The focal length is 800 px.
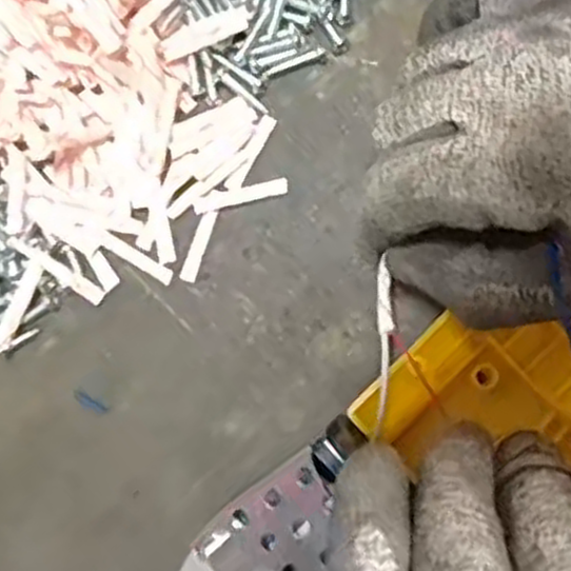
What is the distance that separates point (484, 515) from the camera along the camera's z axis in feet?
0.602

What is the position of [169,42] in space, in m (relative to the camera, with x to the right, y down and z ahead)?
(-0.039, -0.081, 0.266)

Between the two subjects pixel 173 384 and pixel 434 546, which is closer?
pixel 434 546

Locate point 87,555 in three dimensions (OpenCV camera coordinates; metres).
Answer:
(-0.059, 0.081, 0.272)

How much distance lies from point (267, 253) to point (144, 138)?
0.182ft

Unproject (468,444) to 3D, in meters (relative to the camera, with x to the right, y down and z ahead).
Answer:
(0.045, 0.038, 0.201)

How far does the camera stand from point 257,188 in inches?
10.60

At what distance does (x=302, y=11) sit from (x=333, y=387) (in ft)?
0.417

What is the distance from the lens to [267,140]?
272 mm

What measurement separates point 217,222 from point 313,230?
32 millimetres

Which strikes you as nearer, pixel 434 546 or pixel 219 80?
pixel 434 546

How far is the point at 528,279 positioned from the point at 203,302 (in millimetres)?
110

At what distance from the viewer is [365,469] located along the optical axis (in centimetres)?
19.5

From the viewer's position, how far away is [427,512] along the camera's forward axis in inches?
7.37

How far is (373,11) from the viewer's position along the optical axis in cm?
27.1

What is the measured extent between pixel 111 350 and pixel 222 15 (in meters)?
0.116

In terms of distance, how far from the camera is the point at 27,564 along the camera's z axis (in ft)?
0.901

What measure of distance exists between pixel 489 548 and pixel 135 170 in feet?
0.532

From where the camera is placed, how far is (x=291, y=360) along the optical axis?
0.269m

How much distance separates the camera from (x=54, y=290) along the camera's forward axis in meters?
0.274
